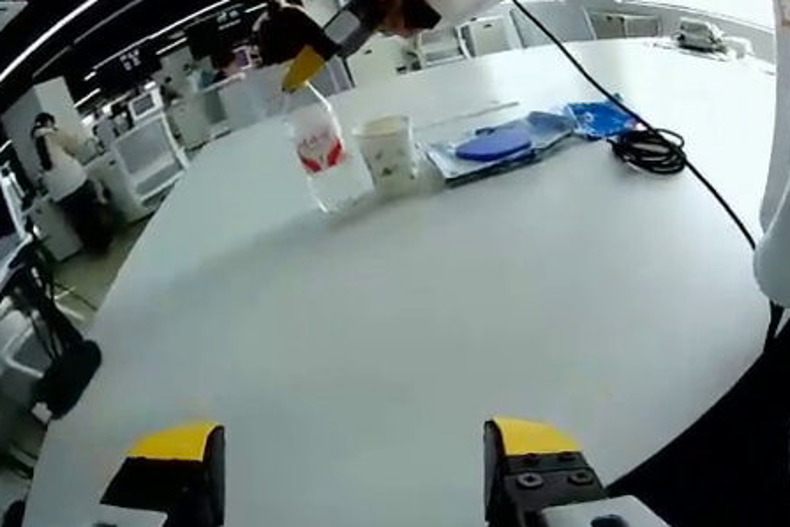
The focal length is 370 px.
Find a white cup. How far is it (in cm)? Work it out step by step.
Position in the image: (385, 141)
Edge pixels: (367, 163), (414, 147)
Span in the image = sqrt((414 - 367)^2 + (163 - 147)^2) = 50 px
Actual span ≈ 5.4 cm
Depth = focal length * actual span / span in the image = 370 * 5.4 / 50 = 40.0 cm
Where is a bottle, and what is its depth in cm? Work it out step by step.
Position in the image: (311, 115)
Edge pixels: (299, 159), (340, 139)
Span in the image = sqrt((340 - 299)^2 + (159 - 139)^2) = 46 px
Actual span ≈ 4.8 cm
Depth = focal length * actual span / span in the image = 370 * 4.8 / 46 = 38.6 cm
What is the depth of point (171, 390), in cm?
27.8
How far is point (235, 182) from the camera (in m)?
0.660
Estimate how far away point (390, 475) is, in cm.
17.9
